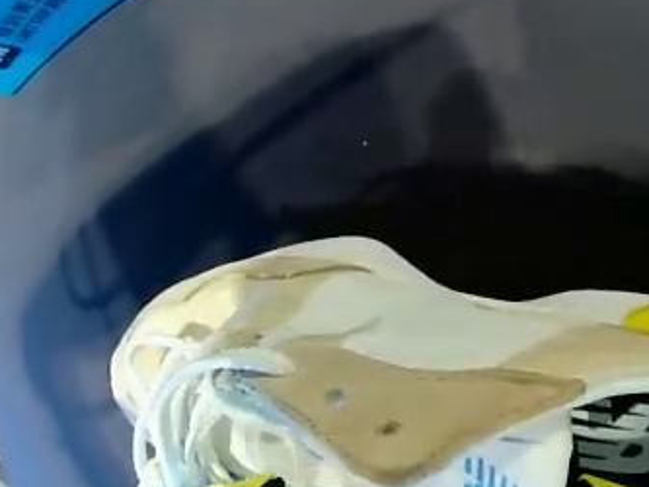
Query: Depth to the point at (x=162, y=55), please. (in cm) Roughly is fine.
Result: 25
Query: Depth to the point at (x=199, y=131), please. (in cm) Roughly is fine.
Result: 23
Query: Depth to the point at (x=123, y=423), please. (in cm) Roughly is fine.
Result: 27
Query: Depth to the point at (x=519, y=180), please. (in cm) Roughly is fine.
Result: 15
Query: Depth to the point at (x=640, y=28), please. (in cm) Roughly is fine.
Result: 13
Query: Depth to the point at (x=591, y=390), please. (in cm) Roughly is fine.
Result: 6
